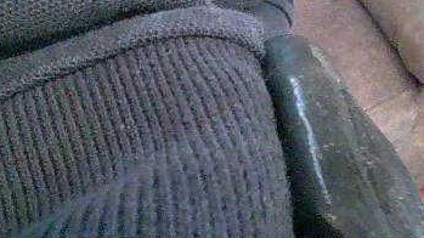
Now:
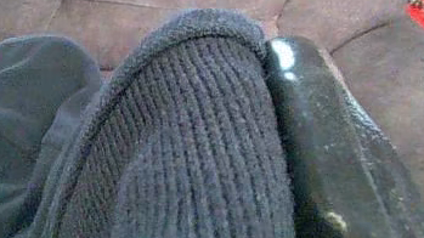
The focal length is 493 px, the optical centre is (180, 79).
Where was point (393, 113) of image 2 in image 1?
out of view
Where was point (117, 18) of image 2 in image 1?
out of view
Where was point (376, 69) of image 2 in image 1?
out of view
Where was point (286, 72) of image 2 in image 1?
on the gripper
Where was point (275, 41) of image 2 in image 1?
on the gripper
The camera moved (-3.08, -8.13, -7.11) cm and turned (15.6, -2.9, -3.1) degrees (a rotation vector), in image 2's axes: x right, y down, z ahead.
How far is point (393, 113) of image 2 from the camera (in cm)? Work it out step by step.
Same point in image 1: out of view, so can't triangulate
Depth by eye ≈ 84.6 cm
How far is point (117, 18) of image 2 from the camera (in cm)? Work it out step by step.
Same point in image 1: out of view, so can't triangulate
Depth by eye ≈ 90.4 cm
